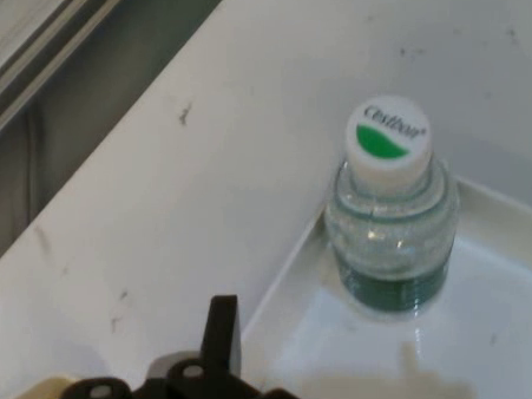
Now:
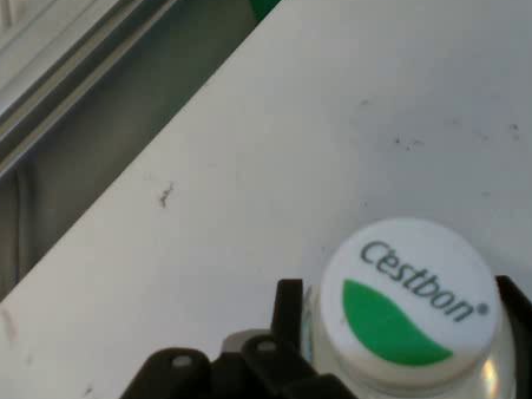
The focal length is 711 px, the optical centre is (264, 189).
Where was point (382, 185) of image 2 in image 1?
[390, 95]
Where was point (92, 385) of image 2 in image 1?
[127, 290]
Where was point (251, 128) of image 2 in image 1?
[262, 48]
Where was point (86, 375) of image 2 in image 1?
[120, 281]
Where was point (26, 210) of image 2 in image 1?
[36, 153]
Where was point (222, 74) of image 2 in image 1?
[230, 0]
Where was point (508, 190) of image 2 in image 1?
[509, 92]
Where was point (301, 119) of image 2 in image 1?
[309, 38]
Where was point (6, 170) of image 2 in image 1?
[20, 107]
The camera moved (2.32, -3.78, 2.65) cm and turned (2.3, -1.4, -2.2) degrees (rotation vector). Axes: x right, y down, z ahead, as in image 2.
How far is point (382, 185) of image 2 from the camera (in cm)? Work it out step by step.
In image 1: (390, 95)
Lens distortion: small
Corrected for the turn = (390, 95) rotated by (-2.3, 1.4, 2.2) degrees = (410, 129)
Disparity in y = 129 - 185 = -56 px
Pixels from centre = 129 - 189 = -60 px
Depth = (focal length * move down - pixels from centre * move ahead) / disparity = (711 * (-3.78) - (-60) * 2.65) / (-56) = (-2687.58 - (-159)) / (-56) = -2528.58 / (-56) = 45.2 cm
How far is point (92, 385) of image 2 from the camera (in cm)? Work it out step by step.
In image 1: (127, 290)
Lens distortion: small
Corrected for the turn = (127, 290) rotated by (-2.3, 1.4, 2.2) degrees = (140, 314)
Disparity in y = 314 - 385 = -71 px
Pixels from centre = 314 - 189 = 125 px
Depth = (focal length * move down - pixels from centre * move ahead) / disparity = (711 * (-3.78) - 125 * 2.65) / (-71) = (-2687.58 - 331.25) / (-71) = -3018.83 / (-71) = 42.5 cm
